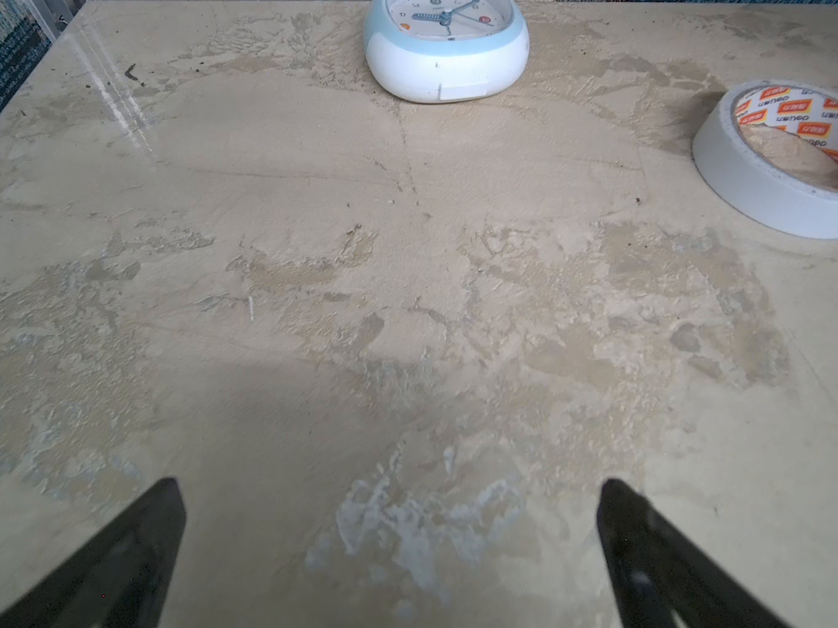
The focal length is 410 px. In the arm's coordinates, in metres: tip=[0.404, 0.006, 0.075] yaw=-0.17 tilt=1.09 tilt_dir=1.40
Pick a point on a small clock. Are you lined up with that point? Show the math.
Small clock: pixel (446, 38)
Spot straight below the gripper: (392, 528)
Offset right in the image ≈ 0.032 m
Offset up in the image ≈ 0.232 m
Image right, in the arm's axes = (cos(yaw), sin(yaw)) = (cos(-0.17), sin(-0.17)) = (0.986, -0.169)
Image up, in the arm's axes = (-sin(yaw), cos(yaw)) = (0.169, 0.986)
Move = offset right × image right + offset up × image up = 0.032 × (0.986, -0.169) + 0.232 × (0.169, 0.986) = (0.071, 0.223) m
Goal = tip + move = (0.404, 0.006) + (0.071, 0.223) = (0.475, 0.229) m
Length of the move = √(0.071² + 0.223²) = 0.234 m
Lined up (within 0.02 m)? 0.234 ≥ 0.02, so no
